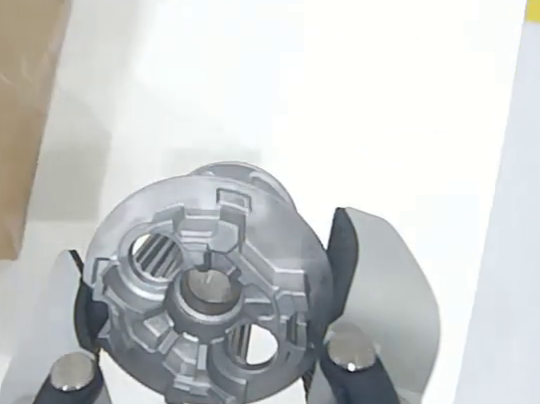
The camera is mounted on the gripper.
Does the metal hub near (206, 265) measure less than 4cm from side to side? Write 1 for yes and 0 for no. 0
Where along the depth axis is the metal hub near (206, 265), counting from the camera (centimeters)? Approximately 10.8cm.
